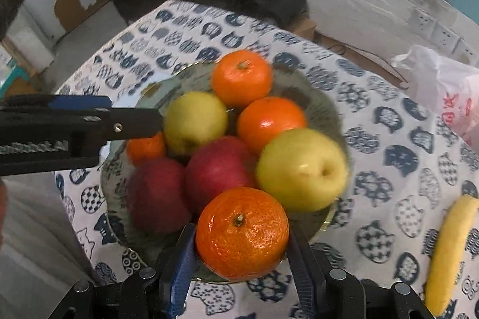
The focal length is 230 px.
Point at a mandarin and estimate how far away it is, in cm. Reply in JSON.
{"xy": [242, 232], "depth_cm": 9.4}
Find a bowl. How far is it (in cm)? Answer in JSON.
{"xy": [325, 108], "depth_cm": 20.2}
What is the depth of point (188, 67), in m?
0.254
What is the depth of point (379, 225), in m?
0.175
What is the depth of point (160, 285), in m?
0.069
